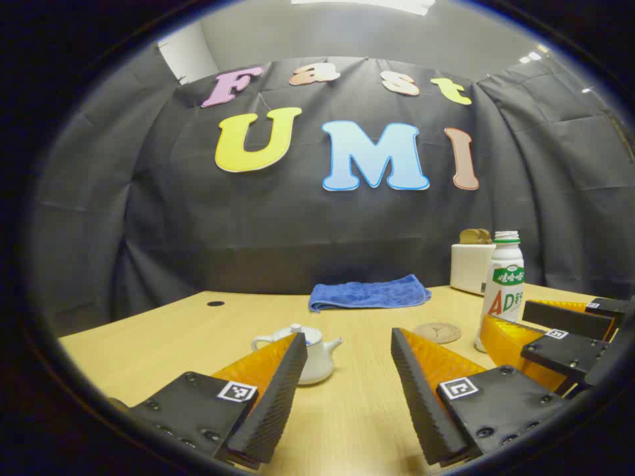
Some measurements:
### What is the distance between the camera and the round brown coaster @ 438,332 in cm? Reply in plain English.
Around 30.5 centimetres.

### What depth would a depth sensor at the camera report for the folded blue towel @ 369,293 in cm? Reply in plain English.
The depth is 57.4 centimetres.

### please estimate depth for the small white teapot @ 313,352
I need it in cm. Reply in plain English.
The small white teapot @ 313,352 sits about 20.6 centimetres away.

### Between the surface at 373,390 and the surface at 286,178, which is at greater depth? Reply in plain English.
The surface at 286,178, it's more distant.

